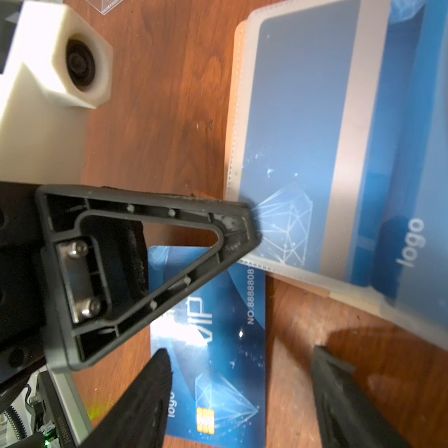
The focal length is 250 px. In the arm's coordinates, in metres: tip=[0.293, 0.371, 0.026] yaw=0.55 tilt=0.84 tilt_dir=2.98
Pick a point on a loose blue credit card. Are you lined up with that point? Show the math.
Loose blue credit card: at (223, 348)
Going straight down, the gripper lands at: (266, 350)
Error right in the image ≈ -0.019 m
Error up in the image ≈ -0.002 m
Image right, in the arm's axes = (cos(yaw), sin(yaw)) = (cos(0.55), sin(0.55)) = (0.853, 0.523)
Image up, in the arm's axes = (-sin(yaw), cos(yaw)) = (-0.523, 0.853)
Move = error right · image right + error up · image up = -0.019 · (0.853, 0.523) + (-0.002) · (-0.523, 0.853) = (-0.015, -0.012) m
Target = tip + move = (0.293, 0.371) + (-0.015, -0.012) = (0.278, 0.359) m
Distance to move = √((-0.015)² + (-0.012)²) = 0.019 m
Lined up (within 0.02 m)? 0.019 < 0.02, so yes
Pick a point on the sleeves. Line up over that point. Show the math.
Sleeves: at (301, 127)
Going straight down, the gripper lands at: (266, 350)
Error right in the image ≈ 0.021 m
Error up in the image ≈ 0.081 m
Image right, in the arm's axes = (cos(yaw), sin(yaw)) = (cos(0.55), sin(0.55)) = (0.853, 0.523)
Image up, in the arm's axes = (-sin(yaw), cos(yaw)) = (-0.523, 0.853)
Move = error right · image right + error up · image up = 0.021 · (0.853, 0.523) + 0.081 · (-0.523, 0.853) = (-0.024, 0.080) m
Target = tip + move = (0.293, 0.371) + (-0.024, 0.080) = (0.269, 0.451) m
Distance to move = √((-0.024)² + 0.080²) = 0.084 m
Lined up before the move (within 0.02 m)? 0.084 ≥ 0.02, so no
